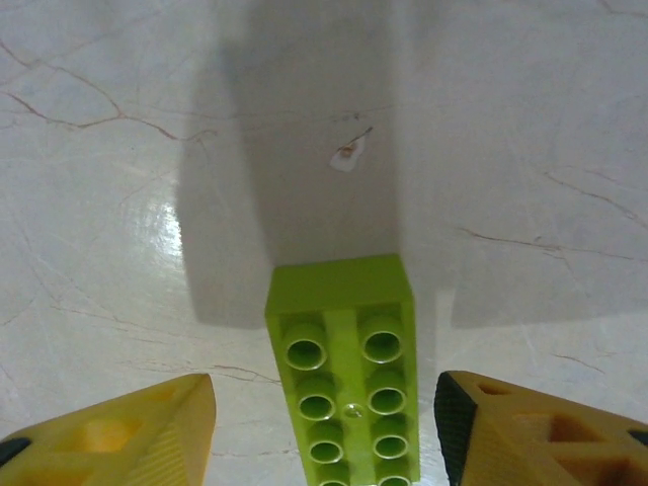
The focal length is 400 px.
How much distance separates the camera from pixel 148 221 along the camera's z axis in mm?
94

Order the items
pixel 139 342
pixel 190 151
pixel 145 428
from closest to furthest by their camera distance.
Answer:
pixel 145 428 < pixel 190 151 < pixel 139 342

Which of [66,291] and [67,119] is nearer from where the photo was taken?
[67,119]

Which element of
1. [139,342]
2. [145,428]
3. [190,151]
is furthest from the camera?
[139,342]

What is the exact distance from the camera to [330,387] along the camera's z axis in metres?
0.09

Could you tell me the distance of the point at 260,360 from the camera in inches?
4.48

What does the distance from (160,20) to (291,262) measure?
0.06 meters

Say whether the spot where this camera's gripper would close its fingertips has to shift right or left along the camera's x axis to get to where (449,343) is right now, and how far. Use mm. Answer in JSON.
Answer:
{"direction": "right", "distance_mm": 35}

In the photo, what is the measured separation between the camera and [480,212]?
92 mm

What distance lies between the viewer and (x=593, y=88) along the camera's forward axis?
79 millimetres

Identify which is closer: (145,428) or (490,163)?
(145,428)

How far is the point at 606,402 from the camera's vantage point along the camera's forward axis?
0.12 meters

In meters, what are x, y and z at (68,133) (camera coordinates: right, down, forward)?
(-0.054, -0.024, 0.084)

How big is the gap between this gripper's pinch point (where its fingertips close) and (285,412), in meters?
0.04

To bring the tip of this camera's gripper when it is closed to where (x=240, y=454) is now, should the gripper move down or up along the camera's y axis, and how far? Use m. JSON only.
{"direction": "down", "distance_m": 0.036}

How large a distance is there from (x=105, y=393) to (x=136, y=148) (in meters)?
0.08

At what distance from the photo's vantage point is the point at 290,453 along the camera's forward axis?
13.3 centimetres

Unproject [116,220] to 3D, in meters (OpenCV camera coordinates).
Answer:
(-0.048, -0.006, 0.093)

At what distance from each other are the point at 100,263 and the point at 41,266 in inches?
0.62

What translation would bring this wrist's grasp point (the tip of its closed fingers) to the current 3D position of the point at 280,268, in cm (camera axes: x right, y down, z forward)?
(-1.1, -2.9, 0.6)

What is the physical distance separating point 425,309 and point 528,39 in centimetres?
6.5

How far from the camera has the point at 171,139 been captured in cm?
8.5

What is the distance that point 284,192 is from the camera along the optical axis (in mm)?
90

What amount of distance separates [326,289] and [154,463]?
0.04m

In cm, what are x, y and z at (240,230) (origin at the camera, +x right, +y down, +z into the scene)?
(-1.9, -0.3, 9.5)

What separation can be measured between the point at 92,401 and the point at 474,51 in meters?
0.14

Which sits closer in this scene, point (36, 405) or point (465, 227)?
point (465, 227)
